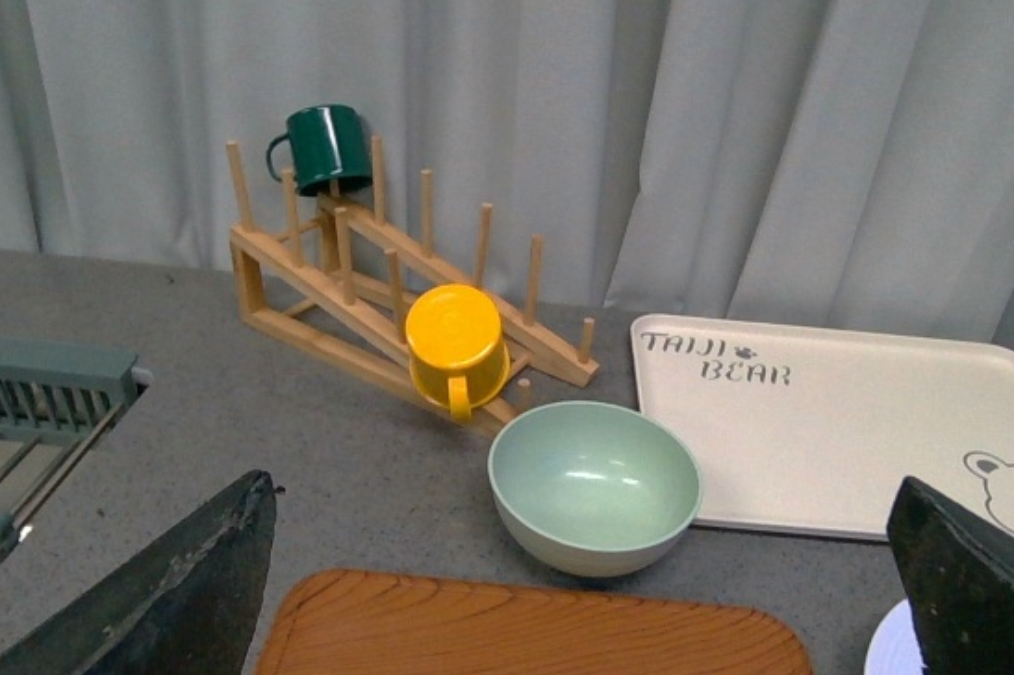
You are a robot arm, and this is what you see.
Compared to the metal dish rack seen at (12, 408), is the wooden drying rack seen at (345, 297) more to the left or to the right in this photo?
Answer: right
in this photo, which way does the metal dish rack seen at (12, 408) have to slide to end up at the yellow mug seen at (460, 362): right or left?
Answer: right
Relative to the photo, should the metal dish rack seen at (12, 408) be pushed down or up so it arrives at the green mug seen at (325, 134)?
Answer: up
